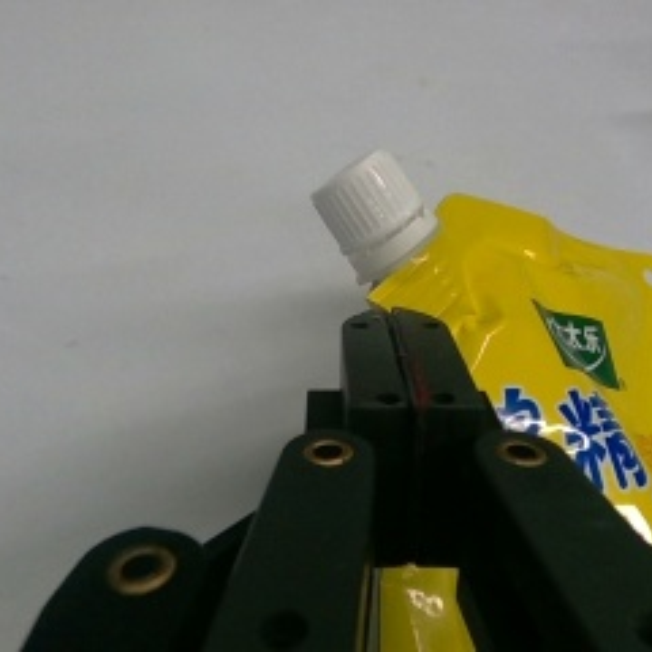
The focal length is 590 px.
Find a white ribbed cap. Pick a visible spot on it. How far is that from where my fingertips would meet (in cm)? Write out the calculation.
Where the fingertips would meet: at (382, 365), depth ≈ 11.4 cm
White ribbed cap: at (376, 210), depth ≈ 10.8 cm
Ahead = object depth - fingertip depth = 10.8 - 11.4 = -0.6 cm
Right of the fingertips ≈ -0.1 cm
Down from the fingertips ≈ -2.9 cm
Total distance = √(ahead² + right² + down²) = √((-0.6)² + (-0.1)² + (-2.9)²) = 3.0 cm
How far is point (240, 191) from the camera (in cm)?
22.1
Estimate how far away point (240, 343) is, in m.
0.18
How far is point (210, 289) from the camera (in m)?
0.19
